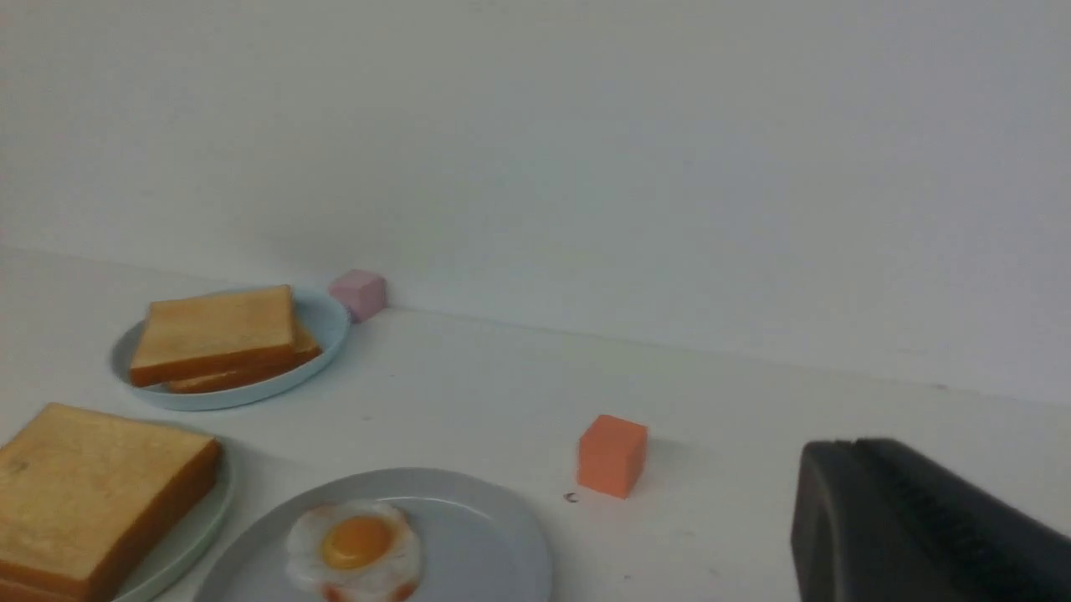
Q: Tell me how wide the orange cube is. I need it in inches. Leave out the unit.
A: 1.8
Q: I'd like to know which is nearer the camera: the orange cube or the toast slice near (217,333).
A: orange cube
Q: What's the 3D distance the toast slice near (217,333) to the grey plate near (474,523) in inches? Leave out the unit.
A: 11.5
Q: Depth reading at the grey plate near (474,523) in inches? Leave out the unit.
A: 18.3
